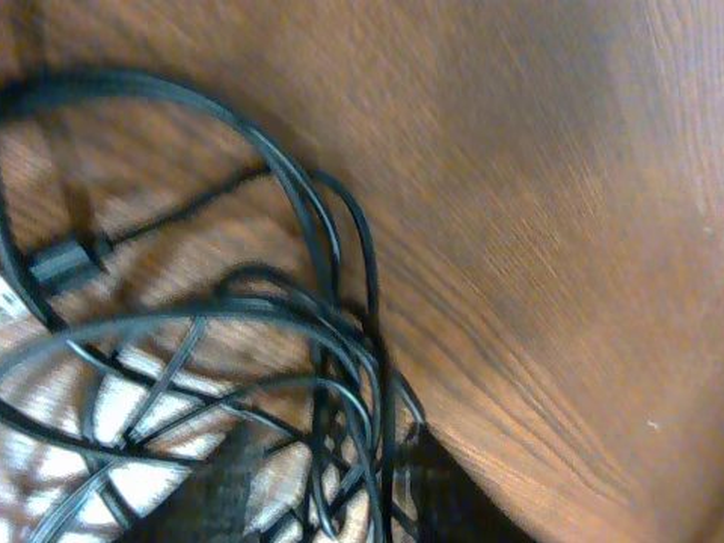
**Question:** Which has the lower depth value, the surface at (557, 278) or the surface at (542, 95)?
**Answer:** surface at (542, 95)

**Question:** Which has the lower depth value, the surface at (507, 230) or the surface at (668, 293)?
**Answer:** surface at (507, 230)

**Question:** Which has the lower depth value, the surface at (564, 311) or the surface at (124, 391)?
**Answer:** surface at (124, 391)

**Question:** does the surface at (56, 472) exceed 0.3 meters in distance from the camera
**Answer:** No

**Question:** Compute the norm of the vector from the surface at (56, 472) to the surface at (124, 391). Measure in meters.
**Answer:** 0.027

